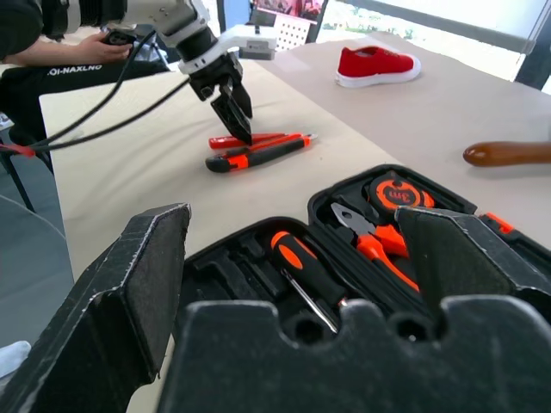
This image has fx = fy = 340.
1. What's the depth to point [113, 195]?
About 384 mm
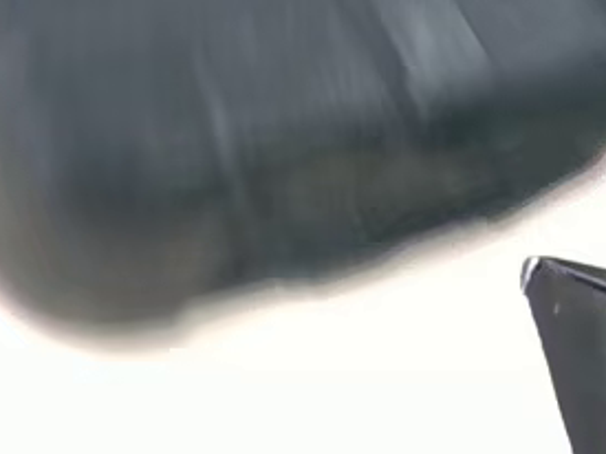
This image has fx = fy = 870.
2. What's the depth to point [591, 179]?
About 211 mm
